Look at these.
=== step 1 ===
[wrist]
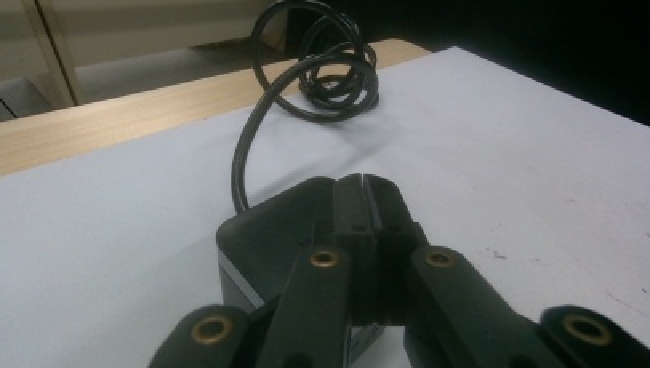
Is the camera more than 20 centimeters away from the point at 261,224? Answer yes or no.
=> no
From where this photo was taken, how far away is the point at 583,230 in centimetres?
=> Maybe 24.0 centimeters.
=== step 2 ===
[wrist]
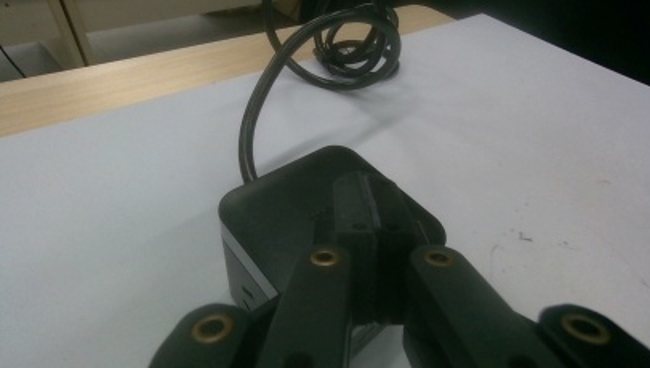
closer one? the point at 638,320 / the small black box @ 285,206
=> The small black box @ 285,206 is in front.
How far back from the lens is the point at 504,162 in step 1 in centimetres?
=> It's about 29.2 centimeters away.
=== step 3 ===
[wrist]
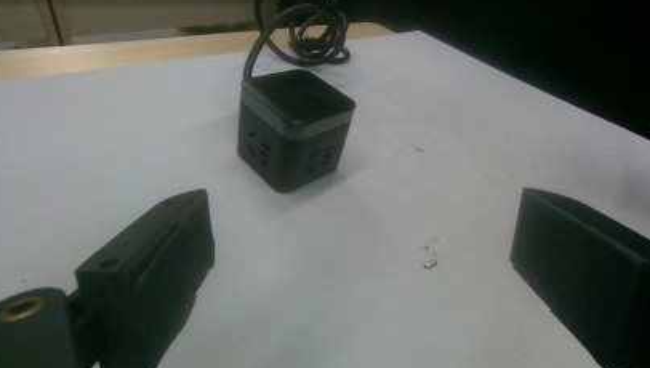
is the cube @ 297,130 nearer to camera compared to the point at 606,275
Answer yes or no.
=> no
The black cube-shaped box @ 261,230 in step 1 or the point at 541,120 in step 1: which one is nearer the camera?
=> The black cube-shaped box @ 261,230 in step 1 is closer.
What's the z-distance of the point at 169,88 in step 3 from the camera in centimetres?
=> Roughly 30.6 centimeters from the viewpoint.
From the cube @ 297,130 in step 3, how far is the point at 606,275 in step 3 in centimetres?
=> Around 16.2 centimeters, point to point.
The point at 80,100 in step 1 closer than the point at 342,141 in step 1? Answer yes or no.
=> no
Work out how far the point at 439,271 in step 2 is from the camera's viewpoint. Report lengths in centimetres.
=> Depth: 6.7 centimeters.
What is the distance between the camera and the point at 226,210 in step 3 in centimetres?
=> I'd say 21.7 centimeters.
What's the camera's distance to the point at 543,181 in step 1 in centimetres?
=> Close to 28.0 centimeters.
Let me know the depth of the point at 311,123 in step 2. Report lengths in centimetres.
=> About 24.5 centimeters.
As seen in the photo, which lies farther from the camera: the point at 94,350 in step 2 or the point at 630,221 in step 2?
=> The point at 630,221 in step 2 is farther.
